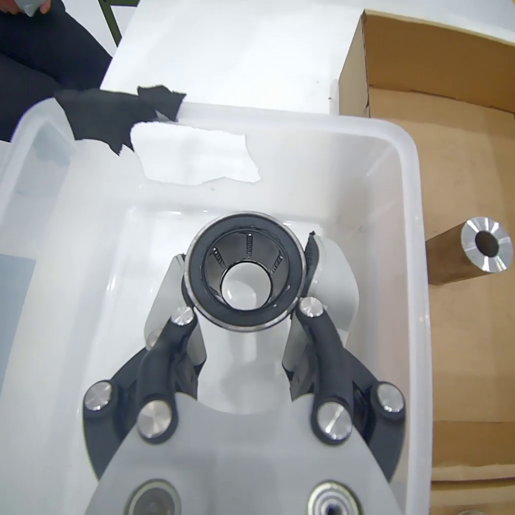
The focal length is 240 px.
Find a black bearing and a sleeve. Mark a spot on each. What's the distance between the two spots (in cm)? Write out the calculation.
Black bearing: pixel (294, 273), depth: about 10.3 cm
Sleeve: pixel (444, 260), depth: about 16.0 cm
Gap in the image plane: about 11.3 cm
Depth gap = 16.0 - 10.3 = 5.7 cm
Total distance = sqrt(gap in the image plane^2 + depth gap^2) = sqrt(11.3^2 + 5.7^2) = 12.7 cm
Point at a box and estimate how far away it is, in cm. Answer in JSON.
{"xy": [493, 326], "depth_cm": 17.7}
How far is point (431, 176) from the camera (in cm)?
21.2
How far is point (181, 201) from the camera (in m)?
0.20
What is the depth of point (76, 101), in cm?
11.3
